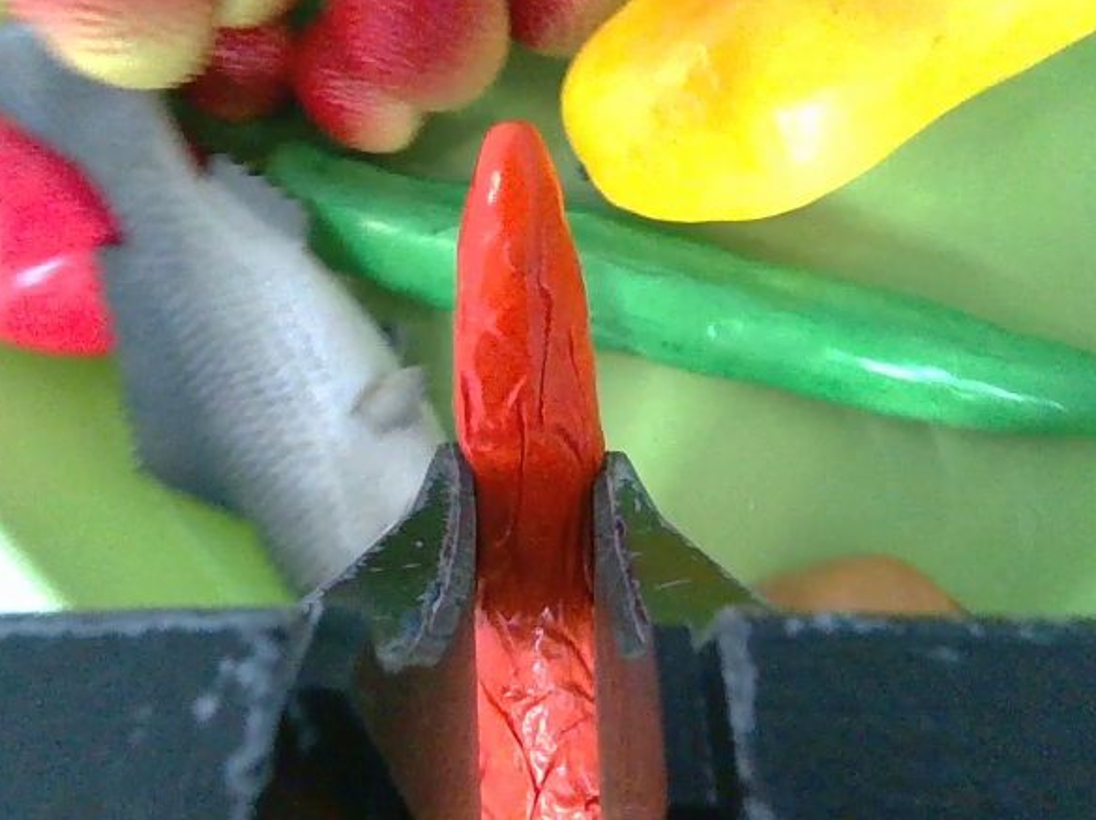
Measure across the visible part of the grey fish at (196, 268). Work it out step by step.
Actual span: about 5.7 cm
Opposite edges: (111, 332), (291, 198)
Span in pixels = sqrt((291 - 111)^2 + (332 - 198)^2) = 224 px
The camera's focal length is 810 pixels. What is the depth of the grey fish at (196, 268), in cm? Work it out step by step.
Depth = focal length * actual span / span in pixels = 810 * 5.7 / 224 = 20.6 cm
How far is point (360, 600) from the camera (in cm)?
7.9
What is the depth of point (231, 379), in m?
0.20
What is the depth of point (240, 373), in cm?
20.0
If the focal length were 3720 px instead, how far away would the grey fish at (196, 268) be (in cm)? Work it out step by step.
Depth = focal length * actual span / span in pixels = 3720 * 5.7 / 224 = 94.7 cm
